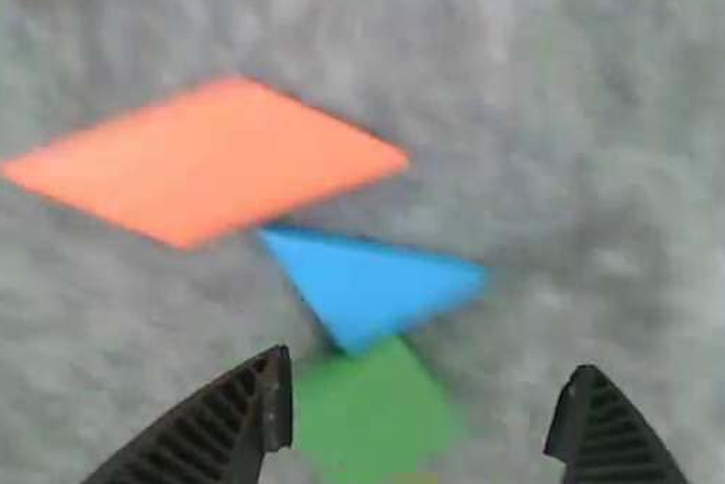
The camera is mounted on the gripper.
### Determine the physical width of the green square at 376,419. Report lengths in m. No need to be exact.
0.04 metres

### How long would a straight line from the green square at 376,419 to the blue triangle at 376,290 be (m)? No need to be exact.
0.03 metres

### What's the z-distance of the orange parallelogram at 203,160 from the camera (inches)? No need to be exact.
5 inches

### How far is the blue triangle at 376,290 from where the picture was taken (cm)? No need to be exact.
14 centimetres

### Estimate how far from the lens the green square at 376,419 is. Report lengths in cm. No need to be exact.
15 centimetres

